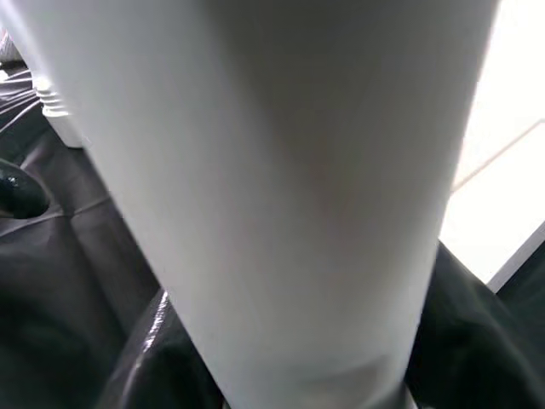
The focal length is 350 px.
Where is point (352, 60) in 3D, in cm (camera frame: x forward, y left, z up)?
(4.0, -0.9, 1.6)

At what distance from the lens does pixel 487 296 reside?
65 mm

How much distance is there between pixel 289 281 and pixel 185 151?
2.7 cm

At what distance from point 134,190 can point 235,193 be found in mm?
17

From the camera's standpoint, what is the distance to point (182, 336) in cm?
6.0

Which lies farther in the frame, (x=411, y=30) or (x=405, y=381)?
(x=405, y=381)

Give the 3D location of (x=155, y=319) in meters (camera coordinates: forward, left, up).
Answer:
(0.063, 0.021, -0.022)

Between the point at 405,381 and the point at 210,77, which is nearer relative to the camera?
the point at 210,77

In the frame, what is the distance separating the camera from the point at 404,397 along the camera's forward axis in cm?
6.4

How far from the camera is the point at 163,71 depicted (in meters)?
0.040

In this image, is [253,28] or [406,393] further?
[406,393]

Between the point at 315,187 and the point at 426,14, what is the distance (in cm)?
2.4

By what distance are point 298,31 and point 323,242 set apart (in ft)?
0.097

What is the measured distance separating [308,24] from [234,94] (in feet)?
0.037

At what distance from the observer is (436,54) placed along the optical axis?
4.2 centimetres

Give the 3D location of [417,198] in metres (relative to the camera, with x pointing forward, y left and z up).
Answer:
(0.055, -0.023, 0.000)

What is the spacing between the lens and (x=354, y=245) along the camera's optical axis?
0.054 m

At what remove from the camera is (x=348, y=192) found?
0.160 feet

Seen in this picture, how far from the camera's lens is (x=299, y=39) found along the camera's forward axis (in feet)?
0.123

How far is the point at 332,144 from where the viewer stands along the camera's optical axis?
0.045m

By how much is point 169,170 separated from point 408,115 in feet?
0.108
